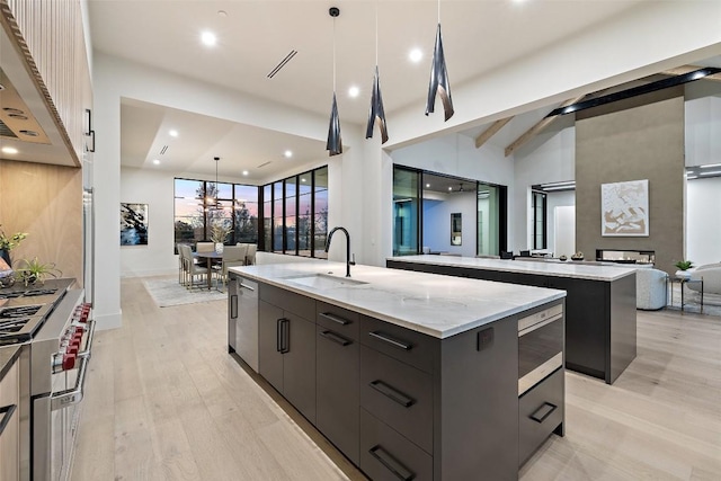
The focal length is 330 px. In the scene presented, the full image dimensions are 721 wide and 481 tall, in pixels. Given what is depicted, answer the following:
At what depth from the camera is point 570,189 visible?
11.0 m

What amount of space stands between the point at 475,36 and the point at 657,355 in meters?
3.79

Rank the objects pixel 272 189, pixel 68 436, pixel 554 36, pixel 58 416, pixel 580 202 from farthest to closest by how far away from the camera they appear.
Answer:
pixel 272 189 → pixel 580 202 → pixel 554 36 → pixel 68 436 → pixel 58 416

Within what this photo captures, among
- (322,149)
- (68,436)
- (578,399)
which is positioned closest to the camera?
(68,436)

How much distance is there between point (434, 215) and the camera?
419 inches

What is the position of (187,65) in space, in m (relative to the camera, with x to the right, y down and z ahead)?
(-2.20, -2.22, 4.16)

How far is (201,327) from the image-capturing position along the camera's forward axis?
414 cm

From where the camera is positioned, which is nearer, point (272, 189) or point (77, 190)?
point (77, 190)

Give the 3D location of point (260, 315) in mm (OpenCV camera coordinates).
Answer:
(-775, 587, 2543)

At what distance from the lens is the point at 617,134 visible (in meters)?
7.82

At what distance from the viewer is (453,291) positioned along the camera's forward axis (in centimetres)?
196

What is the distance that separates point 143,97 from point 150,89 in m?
0.14

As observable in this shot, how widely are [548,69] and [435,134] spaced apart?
69.0 inches

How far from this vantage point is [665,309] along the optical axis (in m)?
5.13

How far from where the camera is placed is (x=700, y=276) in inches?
200

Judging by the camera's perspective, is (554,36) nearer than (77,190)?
No

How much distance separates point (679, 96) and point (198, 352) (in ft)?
33.2

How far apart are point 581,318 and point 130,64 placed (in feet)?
18.5

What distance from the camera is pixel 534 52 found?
3.83 m

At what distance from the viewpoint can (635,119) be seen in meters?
7.56

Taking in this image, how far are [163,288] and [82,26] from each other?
5382mm

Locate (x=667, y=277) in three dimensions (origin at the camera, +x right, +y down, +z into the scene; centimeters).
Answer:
(474, 57, 505)

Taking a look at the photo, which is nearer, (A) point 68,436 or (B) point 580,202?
(A) point 68,436
